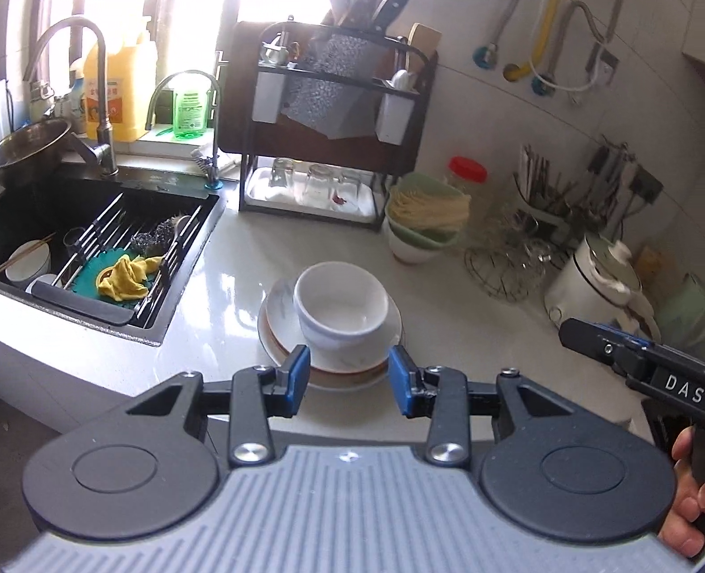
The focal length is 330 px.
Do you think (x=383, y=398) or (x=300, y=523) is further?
(x=383, y=398)

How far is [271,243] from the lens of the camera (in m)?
0.60

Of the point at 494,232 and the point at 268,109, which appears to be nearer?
the point at 268,109

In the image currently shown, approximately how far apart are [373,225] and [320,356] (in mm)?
371

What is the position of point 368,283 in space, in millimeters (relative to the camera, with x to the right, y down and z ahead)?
(22, -4, 467)

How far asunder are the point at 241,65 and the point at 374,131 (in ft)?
0.95

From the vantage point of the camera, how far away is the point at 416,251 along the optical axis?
592 mm

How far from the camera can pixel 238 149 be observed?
0.64m

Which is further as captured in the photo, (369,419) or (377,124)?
(377,124)

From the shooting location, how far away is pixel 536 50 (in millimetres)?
493

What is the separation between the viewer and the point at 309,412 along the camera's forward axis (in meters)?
0.40

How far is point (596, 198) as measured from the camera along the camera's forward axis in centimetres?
71.1

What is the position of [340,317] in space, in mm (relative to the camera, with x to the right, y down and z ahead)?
(-17, 44, 480)

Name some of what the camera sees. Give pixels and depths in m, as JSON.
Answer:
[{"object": "counter", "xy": [226, 303], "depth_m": 0.482}, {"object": "sink", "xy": [105, 236], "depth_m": 0.591}]

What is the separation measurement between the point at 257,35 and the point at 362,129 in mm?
276

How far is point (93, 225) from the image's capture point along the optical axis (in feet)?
1.75

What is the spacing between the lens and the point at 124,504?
1.50 inches

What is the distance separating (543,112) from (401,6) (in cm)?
46.8
